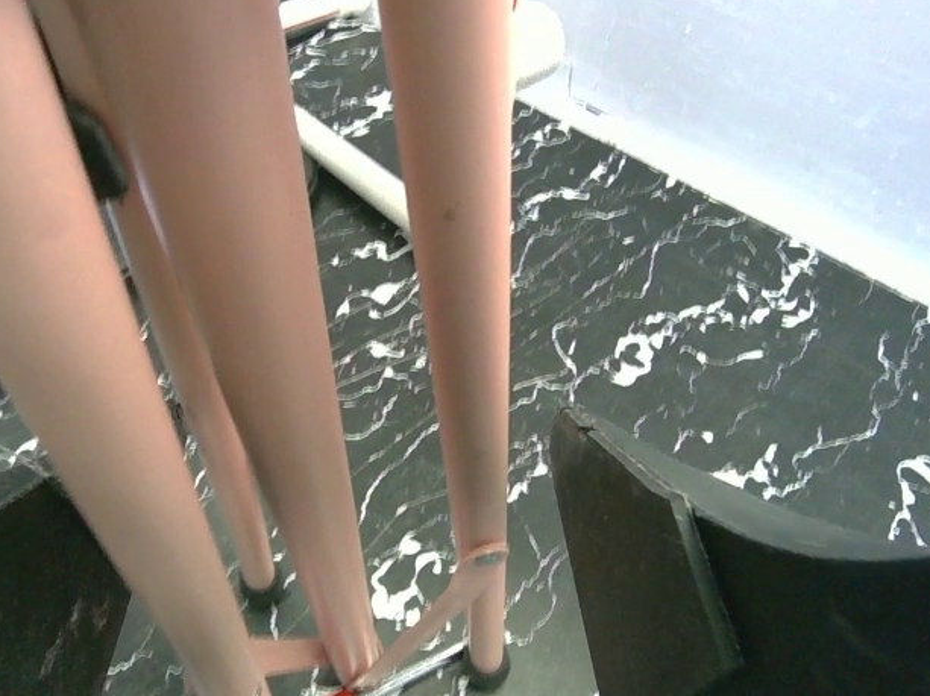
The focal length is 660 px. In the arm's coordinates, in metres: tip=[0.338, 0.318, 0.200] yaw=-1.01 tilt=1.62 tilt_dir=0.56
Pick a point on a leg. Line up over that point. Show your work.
Leg: pixel (191, 65)
Where the gripper would land: (381, 669)
Error right in the picture: about -0.012 m
Error up in the picture: about -0.026 m, after correcting for the viewing angle (in raw pixels, the point is above the landing spot)
Picture right, in the arm's axes = (cos(yaw), sin(yaw)) = (cos(-1.01), sin(-1.01)) = (0.532, -0.847)
Picture up, in the arm's axes = (-sin(yaw), cos(yaw)) = (0.847, 0.532)
Move = error right * picture right + error up * picture up = -0.012 * (0.532, -0.847) + (-0.026) * (0.847, 0.532) = (-0.028, -0.004) m
New position = tip + move = (0.338, 0.318) + (-0.028, -0.004) = (0.310, 0.314) m
Length of the move = sqrt((-0.028)^2 + (-0.004)^2) = 0.028 m
Lined up before moving (within 0.02 m)? 0.028 >= 0.02, so no
